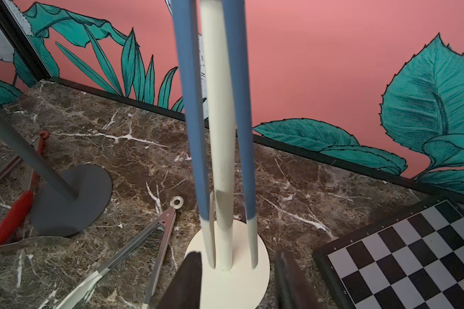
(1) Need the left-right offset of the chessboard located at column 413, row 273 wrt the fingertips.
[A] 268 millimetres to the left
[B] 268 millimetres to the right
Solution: [B]
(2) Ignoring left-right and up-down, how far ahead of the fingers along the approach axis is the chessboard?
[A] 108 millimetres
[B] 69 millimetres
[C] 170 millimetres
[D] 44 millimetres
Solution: [C]
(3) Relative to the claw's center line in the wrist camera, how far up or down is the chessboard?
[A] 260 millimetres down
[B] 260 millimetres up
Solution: [A]
